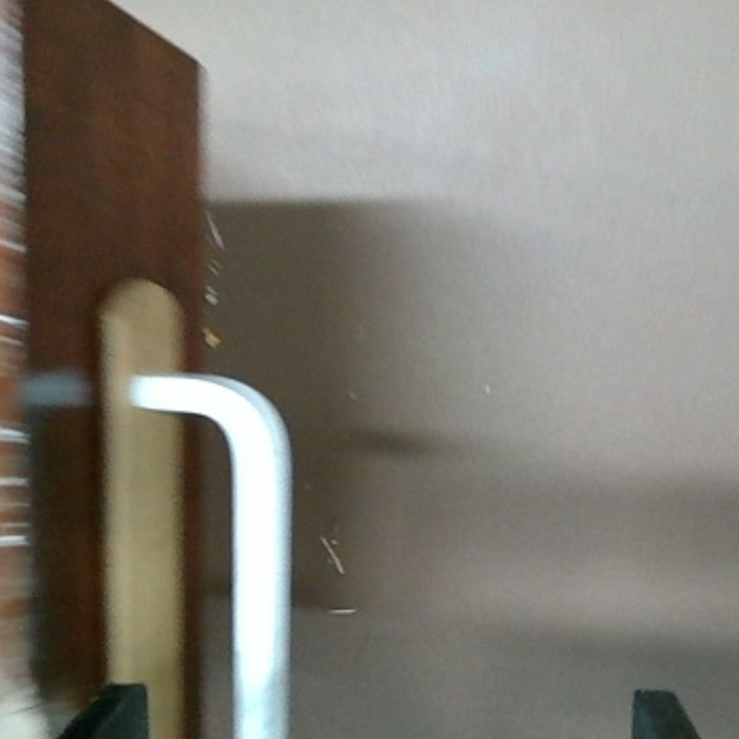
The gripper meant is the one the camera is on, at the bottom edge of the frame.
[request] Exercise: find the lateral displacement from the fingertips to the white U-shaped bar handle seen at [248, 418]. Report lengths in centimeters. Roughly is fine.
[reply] left by 3 centimeters
